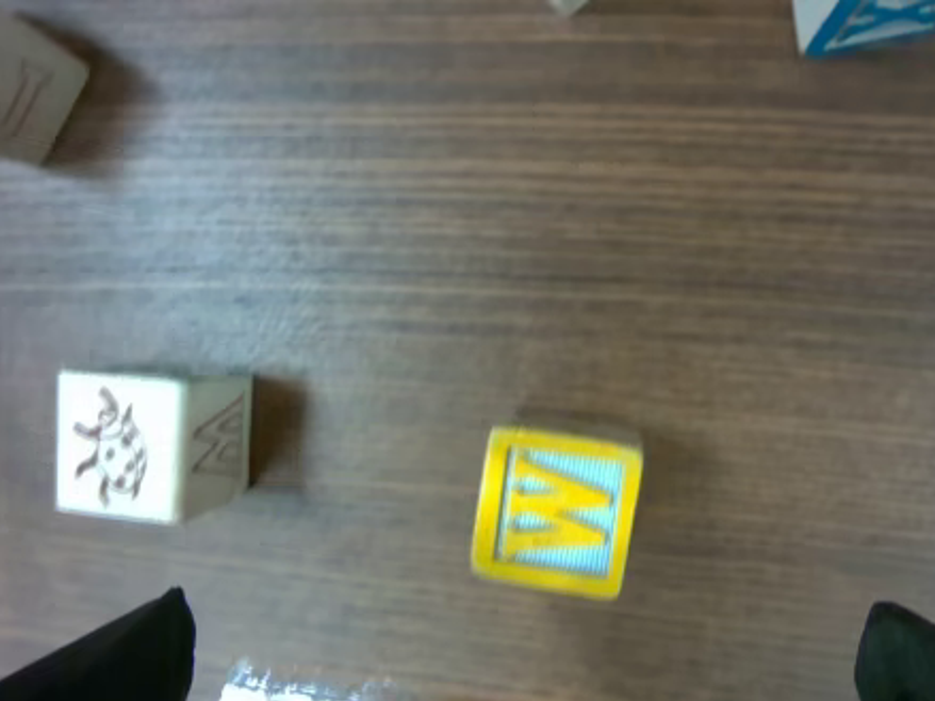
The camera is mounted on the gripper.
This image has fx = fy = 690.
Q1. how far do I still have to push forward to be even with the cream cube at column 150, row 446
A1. Roughly 5.3 cm.

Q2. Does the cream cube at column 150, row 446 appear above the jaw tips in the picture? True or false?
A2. True.

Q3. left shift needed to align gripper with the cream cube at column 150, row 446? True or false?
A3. True.

